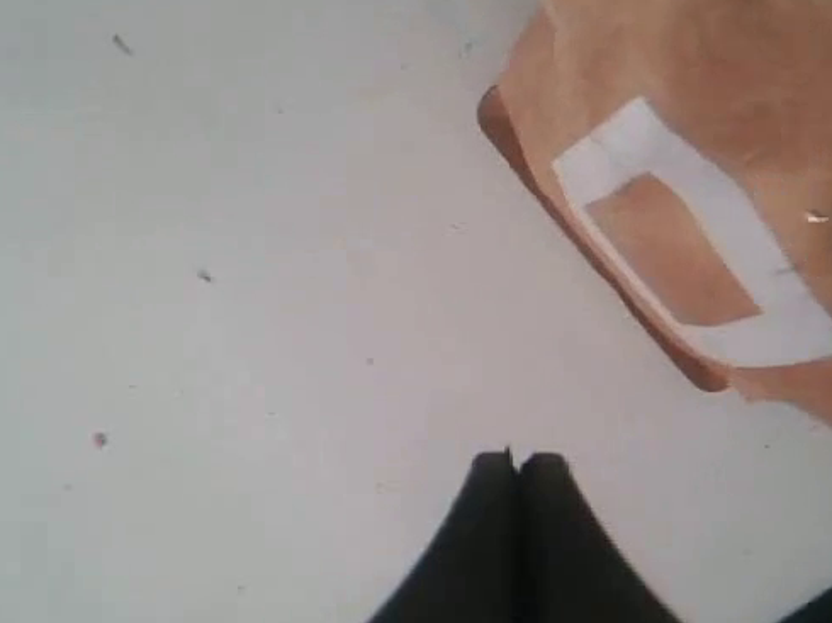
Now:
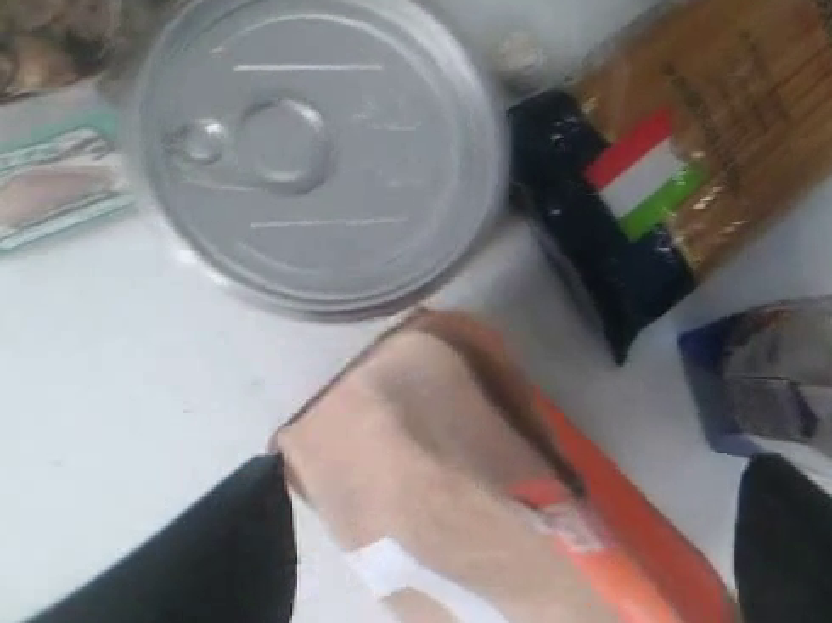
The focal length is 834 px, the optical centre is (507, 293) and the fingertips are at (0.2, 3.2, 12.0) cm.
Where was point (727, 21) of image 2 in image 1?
out of view
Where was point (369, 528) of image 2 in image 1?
[617, 88]
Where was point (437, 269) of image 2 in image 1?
out of view
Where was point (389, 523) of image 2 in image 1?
[644, 74]
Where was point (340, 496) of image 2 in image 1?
[594, 49]
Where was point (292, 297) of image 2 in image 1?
out of view
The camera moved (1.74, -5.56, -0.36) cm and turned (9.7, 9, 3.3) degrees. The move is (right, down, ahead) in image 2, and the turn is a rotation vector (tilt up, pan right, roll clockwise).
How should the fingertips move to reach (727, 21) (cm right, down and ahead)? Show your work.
Same point in image 1: out of view, so can't triangulate
Estimated depth: about 28.5 cm
Right of the camera: about 7.4 cm
Down from the camera: about -9.2 cm
Offset = (right, down, depth) - fingertips = (7.4, -9.2, 28.5) - (0.2, 3.2, 12.0) = (7.2, -12.4, 16.5) cm
Would closing now pinch that exact spot? no
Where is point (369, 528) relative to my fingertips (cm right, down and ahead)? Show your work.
Same point in image 1: (617, 88)
Lens distortion: small
Without the rotation = (617, 88) rotated by (-9.7, -9, -3.3) degrees = (476, 232)
Disparity in y = 232 - 528 = -296 px
Pixels from centre = 232 - 293 = -61 px
Depth = (focal length * move down - pixels from centre * move ahead) / disparity = (834 * (-5.56) - (-61) * (-0.36)) / (-296) = (-4637.04 - 21.96) / (-296) = -4659 / (-296) = 15.7 cm
Right of the camera = (x - centre x) * depth / focal length = (369 - 507) * 15.7 / 834 = -2.6 cm
Down from the camera = (y - centre y) * depth / focal length = (528 - 293) * 15.7 / 834 = 4.4 cm
Offset = (right, down, depth) - fingertips = (-2.6, 4.4, 15.7) - (0.2, 3.2, 12.0) = (-2.8, 1.2, 3.7) cm
Would closing now pinch that exact spot? no
